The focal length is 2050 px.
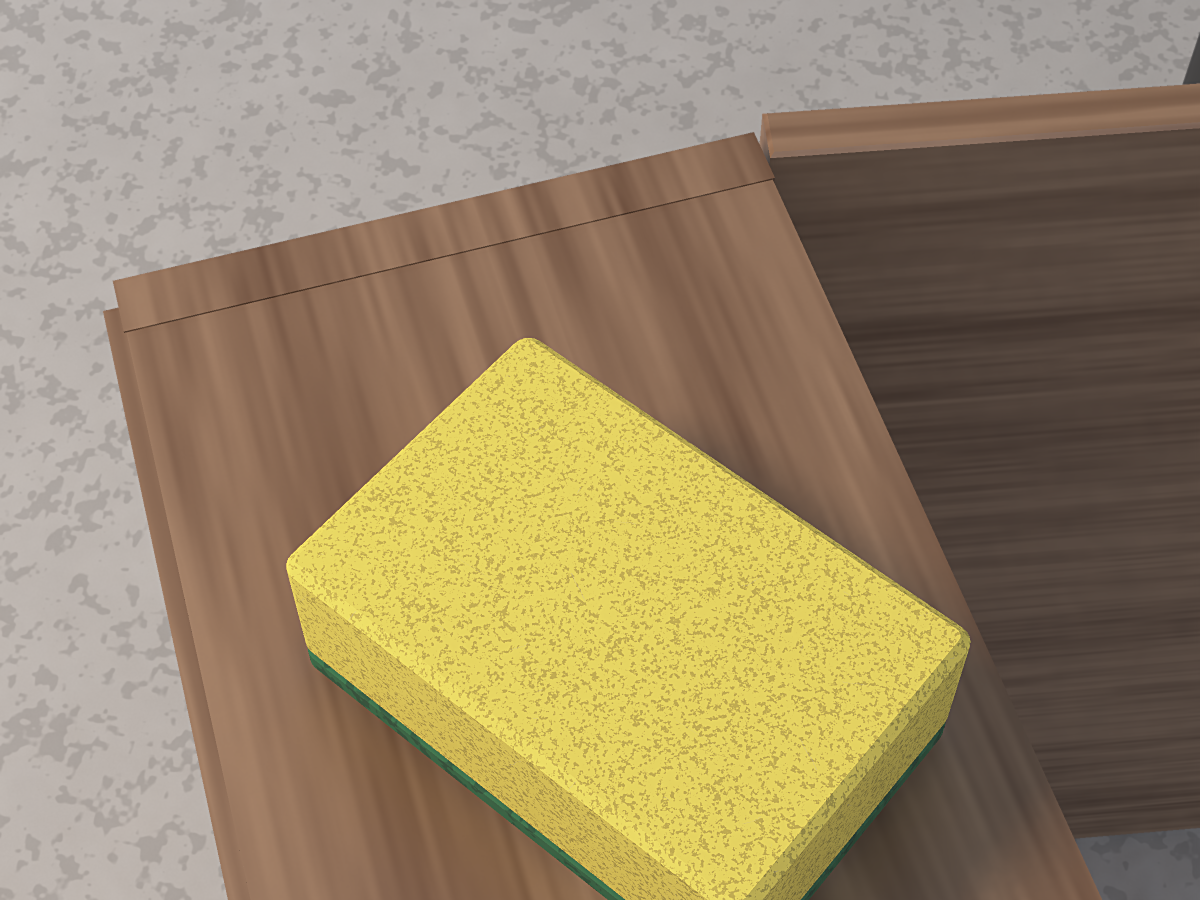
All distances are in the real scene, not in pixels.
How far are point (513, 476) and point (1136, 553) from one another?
0.329m

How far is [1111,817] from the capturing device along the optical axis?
837mm

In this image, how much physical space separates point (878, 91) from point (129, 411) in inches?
28.26

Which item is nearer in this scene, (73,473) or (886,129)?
(886,129)

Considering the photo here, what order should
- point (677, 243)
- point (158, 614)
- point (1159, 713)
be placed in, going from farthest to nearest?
point (158, 614), point (1159, 713), point (677, 243)

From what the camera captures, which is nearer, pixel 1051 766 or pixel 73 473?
pixel 1051 766

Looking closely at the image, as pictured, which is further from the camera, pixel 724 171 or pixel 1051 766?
pixel 1051 766

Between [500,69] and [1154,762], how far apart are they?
51.8 centimetres

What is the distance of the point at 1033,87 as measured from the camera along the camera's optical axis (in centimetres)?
108.9

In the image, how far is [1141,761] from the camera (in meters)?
0.792

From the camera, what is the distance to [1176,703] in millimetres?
750

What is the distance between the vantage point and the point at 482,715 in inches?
14.07

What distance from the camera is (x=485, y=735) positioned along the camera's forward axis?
36.0 centimetres

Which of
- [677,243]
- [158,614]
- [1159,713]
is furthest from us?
[158,614]

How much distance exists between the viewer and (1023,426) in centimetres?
58.5

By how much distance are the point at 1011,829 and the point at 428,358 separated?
0.520 feet

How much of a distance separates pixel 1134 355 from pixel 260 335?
246 millimetres

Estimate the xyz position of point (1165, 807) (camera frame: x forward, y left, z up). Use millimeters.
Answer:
(833, -229, -145)

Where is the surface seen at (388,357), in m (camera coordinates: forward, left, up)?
(0.446, 0.046, 0.020)

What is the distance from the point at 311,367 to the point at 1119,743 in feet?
1.441

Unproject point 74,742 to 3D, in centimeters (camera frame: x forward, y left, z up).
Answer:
(88.2, 22.6, -12.6)

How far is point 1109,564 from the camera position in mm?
658

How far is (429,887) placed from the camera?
14.95 inches
